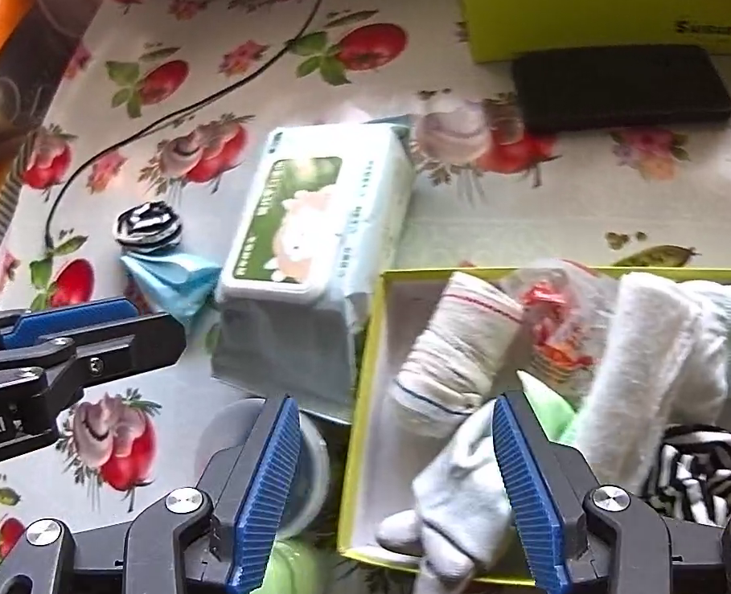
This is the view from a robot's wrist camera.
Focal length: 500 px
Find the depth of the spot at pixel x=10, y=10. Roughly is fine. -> roughly 18 inches
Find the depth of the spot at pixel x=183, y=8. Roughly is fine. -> roughly 21 inches
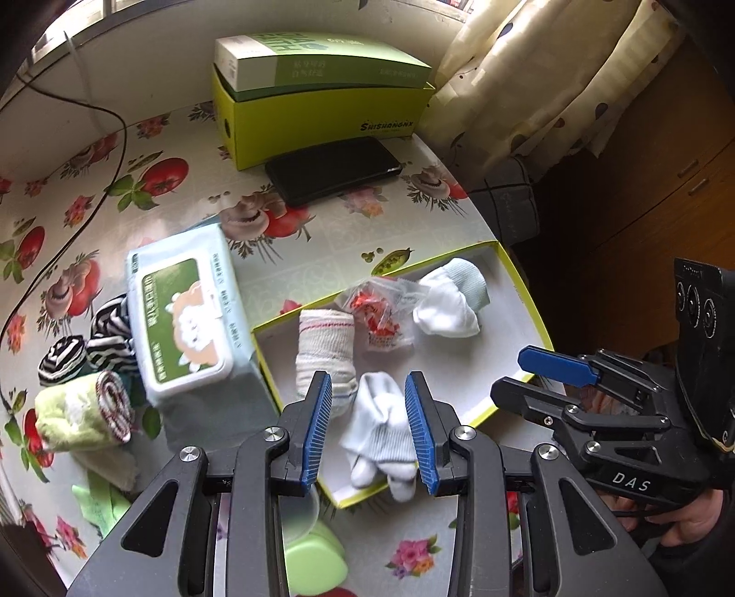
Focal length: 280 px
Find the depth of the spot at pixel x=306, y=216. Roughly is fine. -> roughly 11 inches
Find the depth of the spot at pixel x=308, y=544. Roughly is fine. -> roughly 5 inches
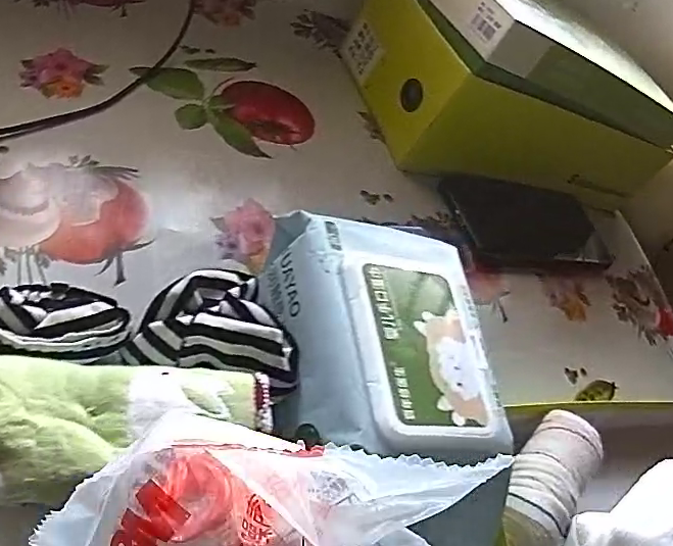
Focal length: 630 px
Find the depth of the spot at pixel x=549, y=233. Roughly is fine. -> roughly 19 inches
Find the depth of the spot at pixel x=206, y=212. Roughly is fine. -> roughly 14 inches
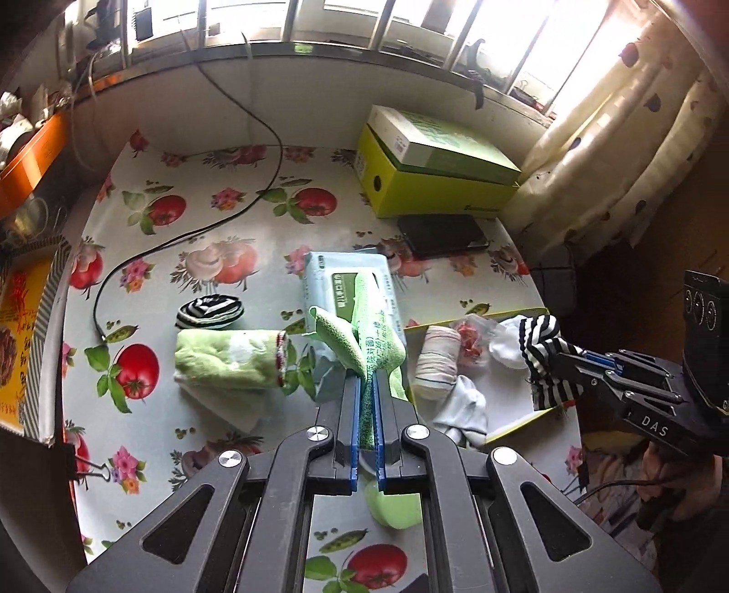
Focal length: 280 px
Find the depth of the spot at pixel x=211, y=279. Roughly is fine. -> roughly 13 inches
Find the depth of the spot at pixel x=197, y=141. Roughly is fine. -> roughly 15 inches
